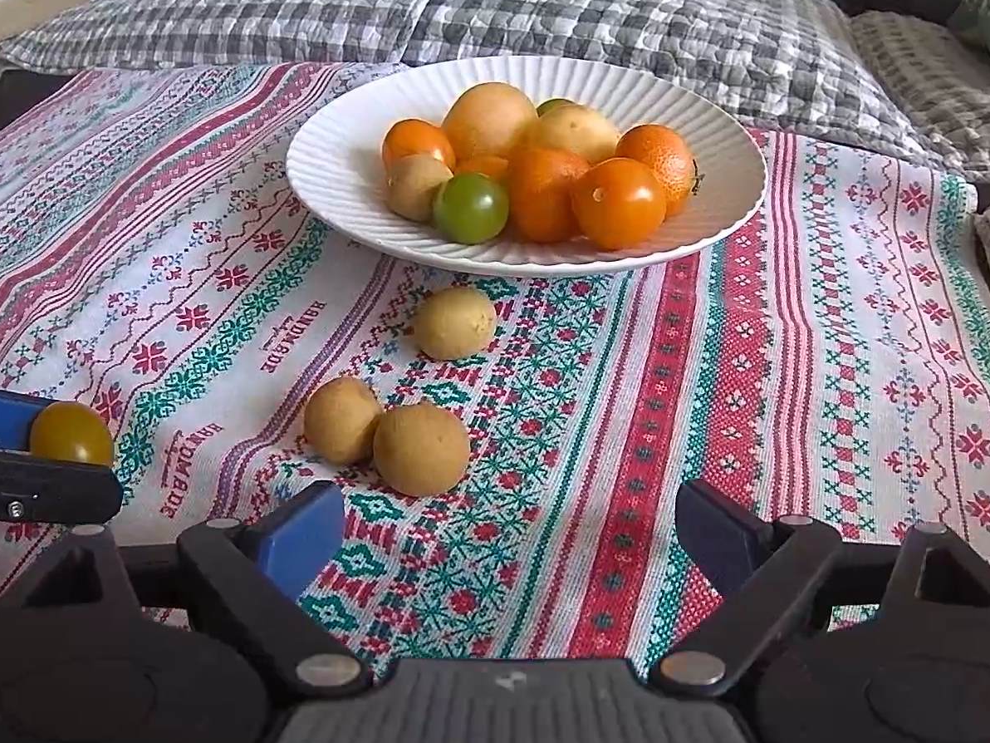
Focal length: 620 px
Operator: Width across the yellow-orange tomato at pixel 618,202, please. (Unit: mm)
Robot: The yellow-orange tomato at pixel 618,202: about 31 mm.
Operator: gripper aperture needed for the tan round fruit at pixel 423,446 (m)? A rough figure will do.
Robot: The tan round fruit at pixel 423,446: about 0.03 m.
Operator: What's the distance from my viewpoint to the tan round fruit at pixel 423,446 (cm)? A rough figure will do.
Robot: The camera is 17 cm from the tan round fruit at pixel 423,446.
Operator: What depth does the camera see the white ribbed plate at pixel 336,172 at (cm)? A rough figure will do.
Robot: Maybe 25 cm.
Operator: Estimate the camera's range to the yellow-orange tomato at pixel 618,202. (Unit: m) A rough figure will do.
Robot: 0.20 m from the camera.
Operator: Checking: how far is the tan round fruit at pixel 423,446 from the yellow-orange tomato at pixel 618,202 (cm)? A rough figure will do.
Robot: I'd say 10 cm.
